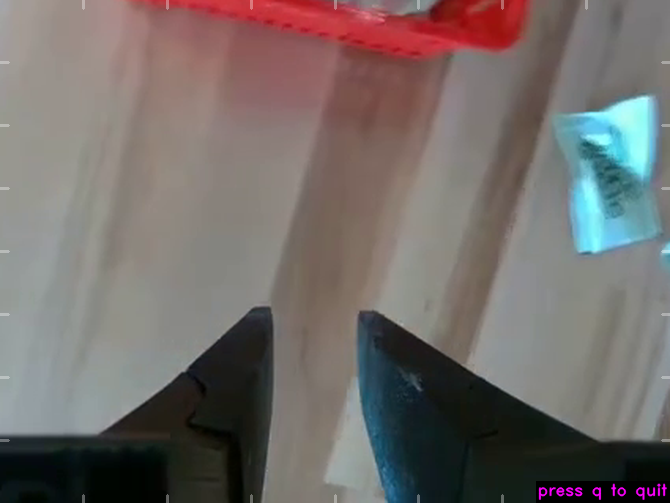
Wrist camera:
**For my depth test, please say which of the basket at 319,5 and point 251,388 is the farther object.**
The basket at 319,5

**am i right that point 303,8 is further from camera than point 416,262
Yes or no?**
No

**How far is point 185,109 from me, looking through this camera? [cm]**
20.0 cm

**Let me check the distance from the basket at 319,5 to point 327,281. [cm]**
10.5 cm

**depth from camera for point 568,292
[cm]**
22.9 cm

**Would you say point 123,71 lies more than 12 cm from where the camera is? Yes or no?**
Yes

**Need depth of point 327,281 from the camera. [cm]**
21.4 cm

